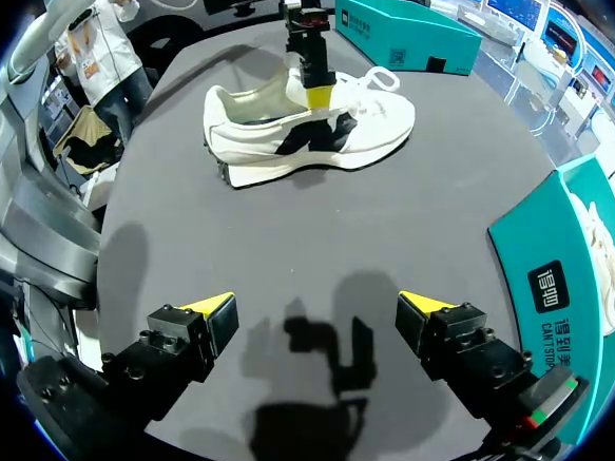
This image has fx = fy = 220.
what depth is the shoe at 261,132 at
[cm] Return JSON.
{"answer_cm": 21.5}

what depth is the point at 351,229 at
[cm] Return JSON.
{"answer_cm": 25.3}

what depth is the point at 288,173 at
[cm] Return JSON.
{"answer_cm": 29.1}

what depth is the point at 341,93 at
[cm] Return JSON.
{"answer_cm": 21.3}

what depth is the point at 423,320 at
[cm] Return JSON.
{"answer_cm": 7.7}

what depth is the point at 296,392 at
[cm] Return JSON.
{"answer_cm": 18.8}

